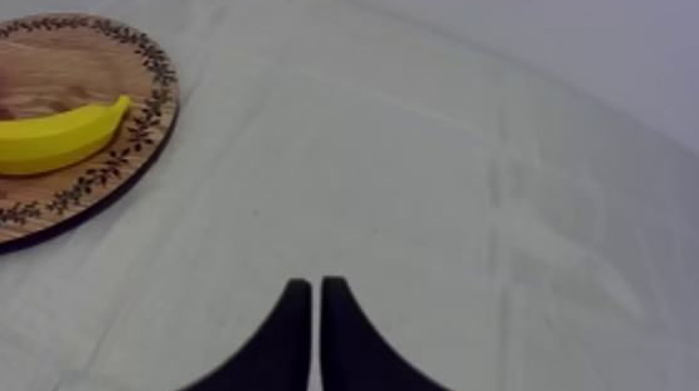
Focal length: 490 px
- Estimate the true distance between the board at <87, 187> and the spot at <471, 386>. Give it in inches. No need to be exact. Write numbers in words.
- Twelve inches
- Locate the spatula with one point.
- No spatula in view
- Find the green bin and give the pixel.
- Can't see any green bin
